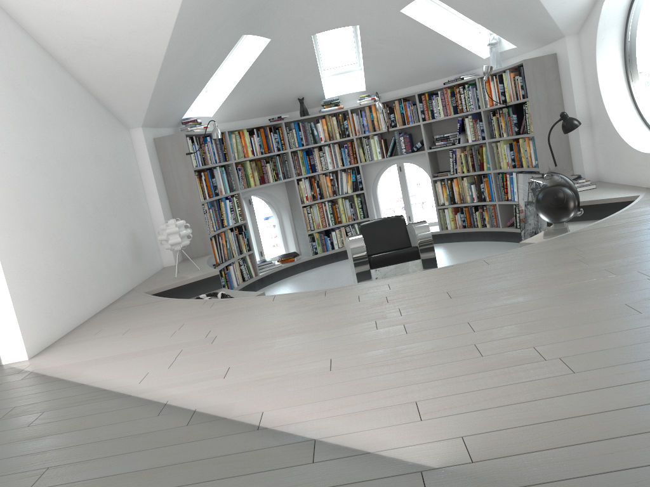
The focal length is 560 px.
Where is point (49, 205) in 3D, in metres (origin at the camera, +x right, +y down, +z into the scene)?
(-1.94, -0.15, 3.96)

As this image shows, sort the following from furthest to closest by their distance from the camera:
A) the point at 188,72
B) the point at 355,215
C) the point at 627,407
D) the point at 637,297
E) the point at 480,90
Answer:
the point at 355,215 → the point at 480,90 → the point at 188,72 → the point at 637,297 → the point at 627,407

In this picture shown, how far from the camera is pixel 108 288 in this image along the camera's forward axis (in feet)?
15.2

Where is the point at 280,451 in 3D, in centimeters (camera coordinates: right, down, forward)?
(-14, 69, 173)

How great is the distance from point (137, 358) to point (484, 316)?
70.1 inches

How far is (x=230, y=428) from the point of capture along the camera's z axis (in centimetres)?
195

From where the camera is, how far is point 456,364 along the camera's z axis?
2.08 metres

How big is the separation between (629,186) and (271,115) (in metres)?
4.56

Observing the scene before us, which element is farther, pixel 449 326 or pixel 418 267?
pixel 418 267

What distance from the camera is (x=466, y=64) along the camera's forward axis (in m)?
7.09

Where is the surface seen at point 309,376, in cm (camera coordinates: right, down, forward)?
(-6, 60, 226)

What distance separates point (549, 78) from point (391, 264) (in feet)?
8.40

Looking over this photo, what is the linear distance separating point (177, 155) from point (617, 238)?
438cm

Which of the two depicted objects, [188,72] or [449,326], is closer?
[449,326]

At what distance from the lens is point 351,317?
9.56 feet

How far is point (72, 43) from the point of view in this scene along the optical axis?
14.3 feet

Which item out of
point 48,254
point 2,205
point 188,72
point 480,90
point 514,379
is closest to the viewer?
point 514,379

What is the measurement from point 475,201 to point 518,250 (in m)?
3.76

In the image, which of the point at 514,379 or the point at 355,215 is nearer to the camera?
the point at 514,379

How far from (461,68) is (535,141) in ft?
5.70

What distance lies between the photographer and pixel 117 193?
5.17 m

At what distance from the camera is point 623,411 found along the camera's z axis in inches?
61.4

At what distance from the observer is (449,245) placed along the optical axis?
24.5 feet
